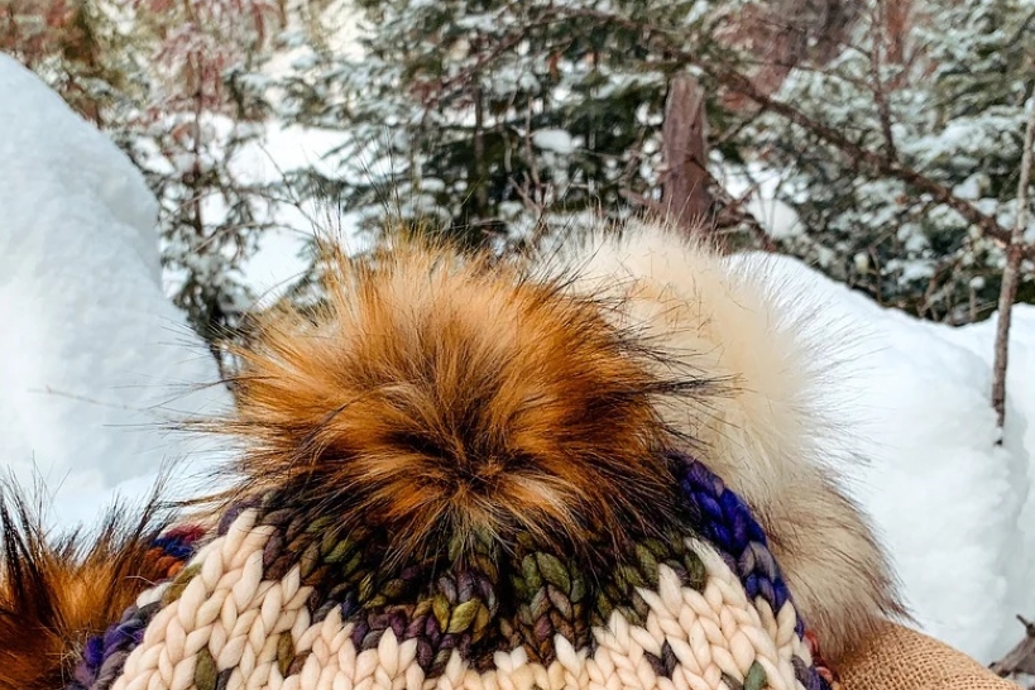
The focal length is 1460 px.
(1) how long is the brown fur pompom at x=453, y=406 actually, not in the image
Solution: 13.4 cm
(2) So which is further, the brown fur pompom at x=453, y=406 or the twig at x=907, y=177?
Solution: the twig
